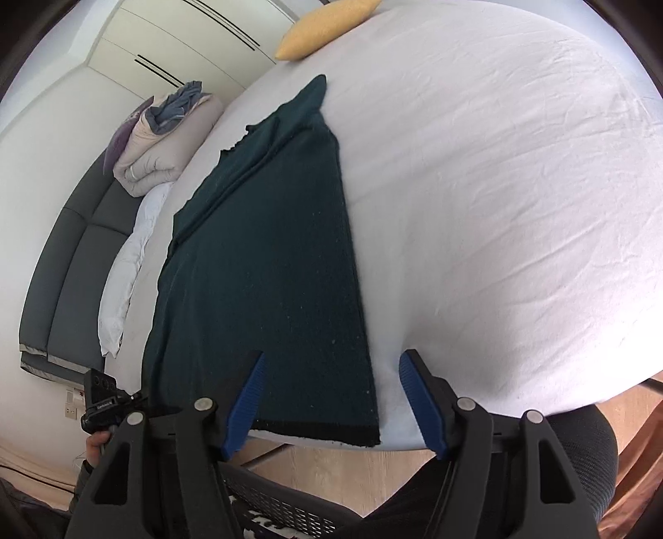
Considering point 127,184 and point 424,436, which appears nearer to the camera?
point 424,436

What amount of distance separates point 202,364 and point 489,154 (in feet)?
0.978

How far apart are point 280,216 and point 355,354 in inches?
5.79

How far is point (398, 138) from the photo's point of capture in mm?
164

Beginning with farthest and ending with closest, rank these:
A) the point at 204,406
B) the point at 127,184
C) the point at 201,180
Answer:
the point at 127,184 → the point at 201,180 → the point at 204,406

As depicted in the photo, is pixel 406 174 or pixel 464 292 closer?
pixel 464 292

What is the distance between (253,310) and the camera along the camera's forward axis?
7.94 inches

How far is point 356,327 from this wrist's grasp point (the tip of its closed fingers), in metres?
0.022

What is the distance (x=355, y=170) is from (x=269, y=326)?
134mm

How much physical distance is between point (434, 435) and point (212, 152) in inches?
34.67

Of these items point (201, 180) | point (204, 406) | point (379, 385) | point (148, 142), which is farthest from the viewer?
point (148, 142)

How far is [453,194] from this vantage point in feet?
0.401

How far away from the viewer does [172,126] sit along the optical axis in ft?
3.044

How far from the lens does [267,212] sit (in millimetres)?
241

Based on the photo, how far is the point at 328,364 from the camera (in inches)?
5.57

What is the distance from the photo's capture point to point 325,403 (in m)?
0.135

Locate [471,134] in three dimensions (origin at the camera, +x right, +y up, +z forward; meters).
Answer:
(0.090, 0.100, 0.125)

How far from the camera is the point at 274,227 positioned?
223mm

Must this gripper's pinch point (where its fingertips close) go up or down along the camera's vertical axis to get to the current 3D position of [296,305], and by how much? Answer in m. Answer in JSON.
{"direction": "up", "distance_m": 0.025}

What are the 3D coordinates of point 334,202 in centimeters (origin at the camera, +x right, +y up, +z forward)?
(0.1, 6.4, 18.1)

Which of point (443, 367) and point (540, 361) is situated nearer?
point (540, 361)

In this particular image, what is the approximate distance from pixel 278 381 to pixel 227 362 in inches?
2.71

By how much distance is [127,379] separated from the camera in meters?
0.525

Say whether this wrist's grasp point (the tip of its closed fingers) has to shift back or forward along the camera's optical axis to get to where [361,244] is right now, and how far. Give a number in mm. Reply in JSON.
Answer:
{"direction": "forward", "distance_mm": 23}

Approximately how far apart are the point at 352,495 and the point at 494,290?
0.769 m

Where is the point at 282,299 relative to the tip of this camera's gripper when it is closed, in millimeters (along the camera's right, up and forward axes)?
(-37, 29, 53)

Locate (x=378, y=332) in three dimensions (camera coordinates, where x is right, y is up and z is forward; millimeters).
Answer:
(23, -22, 127)
